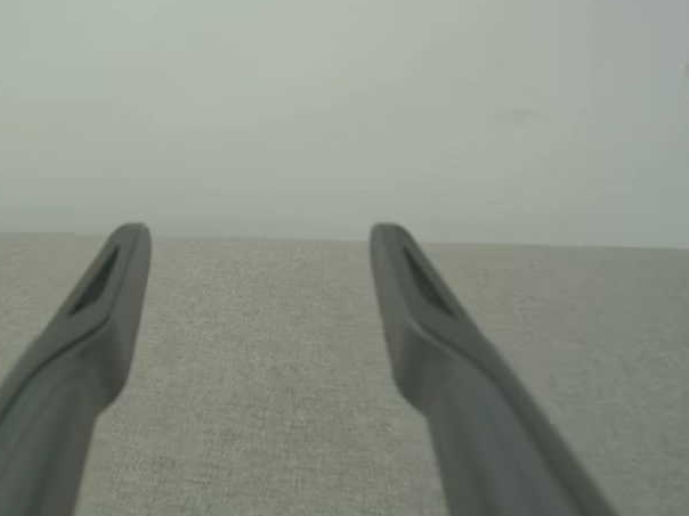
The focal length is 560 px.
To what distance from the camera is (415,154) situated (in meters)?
0.61

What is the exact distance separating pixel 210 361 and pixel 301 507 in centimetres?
11.1

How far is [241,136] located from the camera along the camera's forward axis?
60.6cm

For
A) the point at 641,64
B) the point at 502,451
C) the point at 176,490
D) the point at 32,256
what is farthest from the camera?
the point at 641,64

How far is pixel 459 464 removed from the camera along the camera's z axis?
0.08m

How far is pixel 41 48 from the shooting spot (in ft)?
1.83

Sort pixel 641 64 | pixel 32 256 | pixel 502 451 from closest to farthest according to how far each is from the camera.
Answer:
pixel 502 451
pixel 32 256
pixel 641 64

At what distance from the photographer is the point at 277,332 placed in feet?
1.19

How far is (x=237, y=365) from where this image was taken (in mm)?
335

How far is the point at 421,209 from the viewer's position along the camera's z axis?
0.65m

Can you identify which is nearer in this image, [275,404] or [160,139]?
[275,404]

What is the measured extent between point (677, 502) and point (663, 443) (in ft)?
0.12

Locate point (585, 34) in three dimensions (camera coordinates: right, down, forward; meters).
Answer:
(0.230, -0.216, 0.553)

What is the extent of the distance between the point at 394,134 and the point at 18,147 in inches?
17.56

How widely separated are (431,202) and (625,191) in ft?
0.65

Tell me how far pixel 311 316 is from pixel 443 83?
31.8 centimetres

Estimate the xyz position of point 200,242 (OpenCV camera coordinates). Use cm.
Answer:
(-12.9, -1.5, 48.6)

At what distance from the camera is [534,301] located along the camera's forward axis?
1.351ft

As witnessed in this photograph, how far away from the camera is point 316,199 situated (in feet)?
2.11

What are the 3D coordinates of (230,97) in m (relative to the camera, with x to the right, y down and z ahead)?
(-0.123, -0.176, 0.585)

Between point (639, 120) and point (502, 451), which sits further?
point (639, 120)

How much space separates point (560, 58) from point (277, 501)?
495 mm

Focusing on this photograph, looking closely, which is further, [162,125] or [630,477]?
[162,125]
